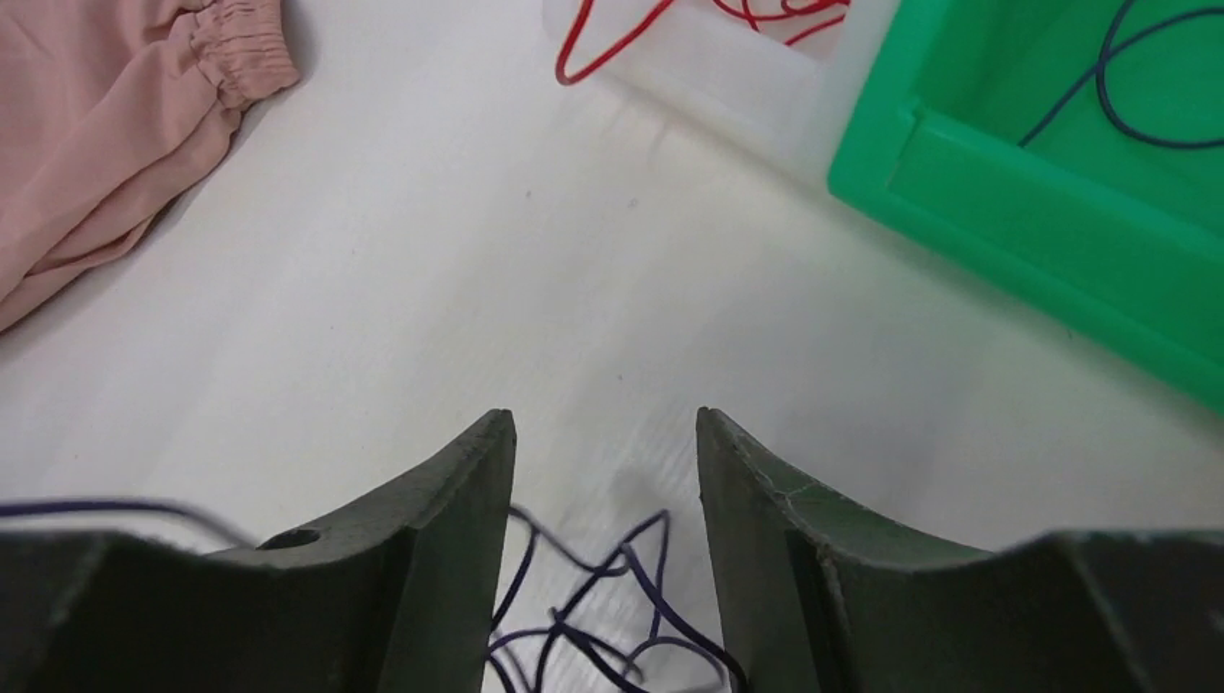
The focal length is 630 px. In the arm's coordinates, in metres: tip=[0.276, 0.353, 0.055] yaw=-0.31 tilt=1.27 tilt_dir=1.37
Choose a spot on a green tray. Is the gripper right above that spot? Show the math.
Green tray: pixel (1081, 217)
Spot straight below the gripper: (654, 454)
Error right in the image ≈ 0.107 m
Error up in the image ≈ 0.034 m
Image right, in the arm's axes = (cos(yaw), sin(yaw)) = (cos(-0.31), sin(-0.31)) = (0.952, -0.305)
Image up, in the arm's axes = (-sin(yaw), cos(yaw)) = (0.305, 0.952)
Move = error right * image right + error up * image up = 0.107 * (0.952, -0.305) + 0.034 * (0.305, 0.952) = (0.112, 0.000) m
Target = tip + move = (0.276, 0.353) + (0.112, 0.000) = (0.388, 0.353) m
Length of the move = sqrt(0.112^2 + 0.000^2) = 0.112 m
Lined up (within 0.02 m)? 0.112 >= 0.02, so no
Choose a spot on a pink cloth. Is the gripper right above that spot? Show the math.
Pink cloth: pixel (133, 75)
Spot straight below the gripper: (654, 454)
Error right in the image ≈ -0.231 m
Error up in the image ≈ 0.183 m
Image right, in the arm's axes = (cos(yaw), sin(yaw)) = (cos(-0.31), sin(-0.31)) = (0.952, -0.305)
Image up, in the arm's axes = (-sin(yaw), cos(yaw)) = (0.305, 0.952)
Move = error right * image right + error up * image up = -0.231 * (0.952, -0.305) + 0.183 * (0.305, 0.952) = (-0.164, 0.245) m
Target = tip + move = (0.276, 0.353) + (-0.164, 0.245) = (0.112, 0.598) m
Length of the move = sqrt((-0.164)^2 + 0.245^2) = 0.295 m
Lined up (within 0.02 m)? 0.295 >= 0.02, so no
